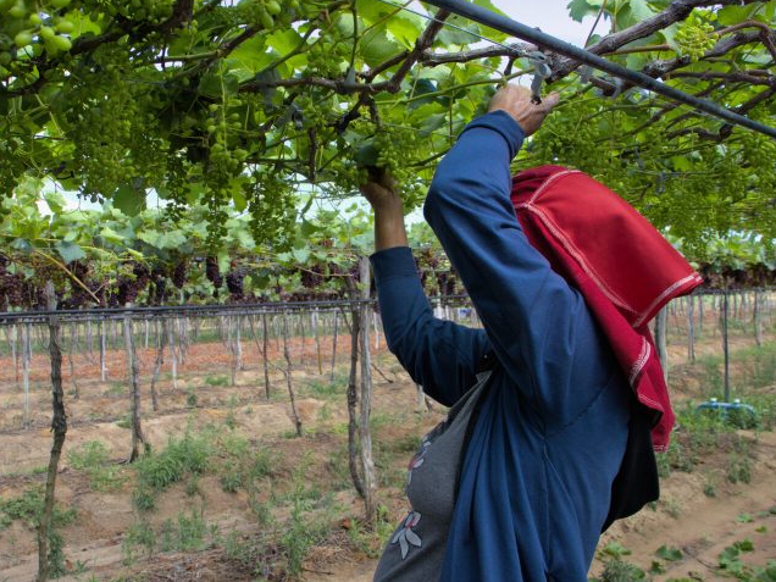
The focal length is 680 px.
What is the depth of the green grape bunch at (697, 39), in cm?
207.8
